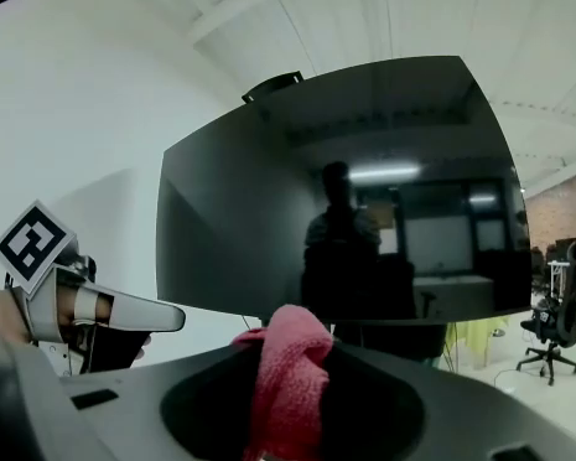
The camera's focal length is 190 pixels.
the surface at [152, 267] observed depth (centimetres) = 77
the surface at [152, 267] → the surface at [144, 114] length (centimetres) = 79
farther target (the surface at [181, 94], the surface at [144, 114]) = surface at [181, 94]
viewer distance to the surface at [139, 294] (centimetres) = 68
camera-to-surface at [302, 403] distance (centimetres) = 7
